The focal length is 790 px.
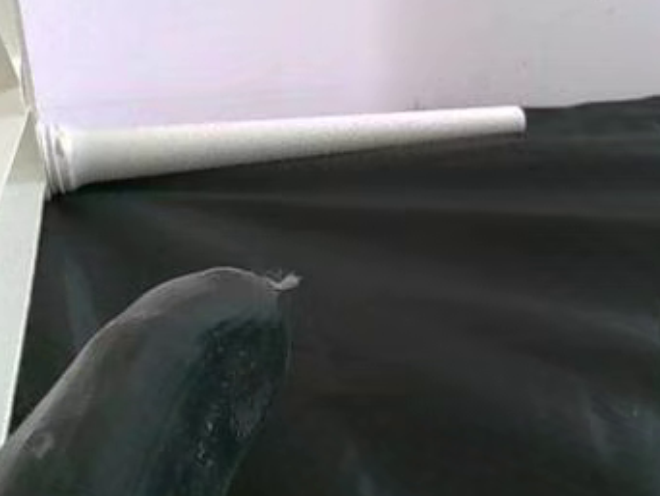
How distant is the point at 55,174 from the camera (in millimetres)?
555

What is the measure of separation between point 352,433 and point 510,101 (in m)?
0.58

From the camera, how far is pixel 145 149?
1.917ft

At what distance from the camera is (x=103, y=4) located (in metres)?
0.66

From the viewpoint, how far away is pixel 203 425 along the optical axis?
0.239 feet

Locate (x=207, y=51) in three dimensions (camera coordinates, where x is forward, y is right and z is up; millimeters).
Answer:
(699, -105, 170)

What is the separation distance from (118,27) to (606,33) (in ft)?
1.59

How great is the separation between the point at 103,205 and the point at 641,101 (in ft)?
1.88

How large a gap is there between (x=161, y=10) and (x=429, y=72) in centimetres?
25.6

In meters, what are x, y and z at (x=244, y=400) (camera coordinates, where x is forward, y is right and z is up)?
(0.082, -0.009, -0.016)

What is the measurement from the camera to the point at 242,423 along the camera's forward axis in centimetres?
8.2

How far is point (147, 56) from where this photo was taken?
26.92 inches

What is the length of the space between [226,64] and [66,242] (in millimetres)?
290

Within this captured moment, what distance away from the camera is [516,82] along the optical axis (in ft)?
2.61

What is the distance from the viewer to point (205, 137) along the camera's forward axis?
597 millimetres

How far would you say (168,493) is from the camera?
0.216 feet

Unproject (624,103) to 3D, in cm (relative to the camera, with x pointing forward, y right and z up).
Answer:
(80.7, 31.1, 15.3)

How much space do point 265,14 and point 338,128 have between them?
0.487 ft
